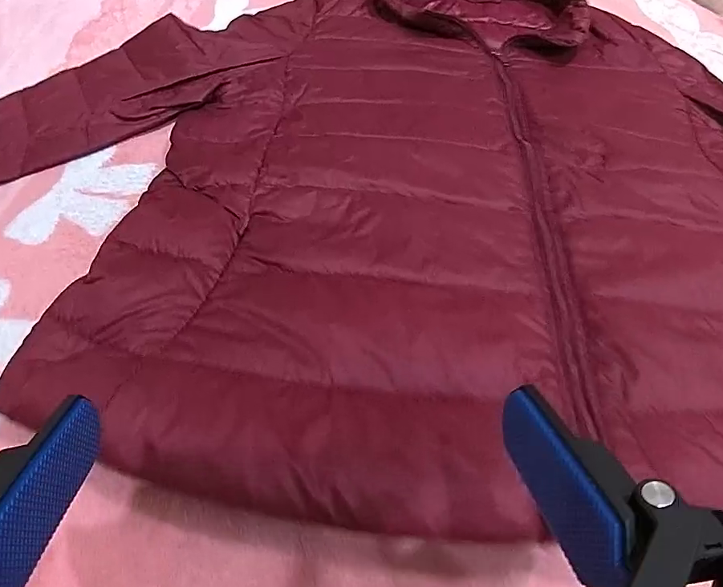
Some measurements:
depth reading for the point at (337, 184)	0.284 metres
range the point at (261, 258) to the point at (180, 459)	0.113 metres
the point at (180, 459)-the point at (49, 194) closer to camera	the point at (180, 459)
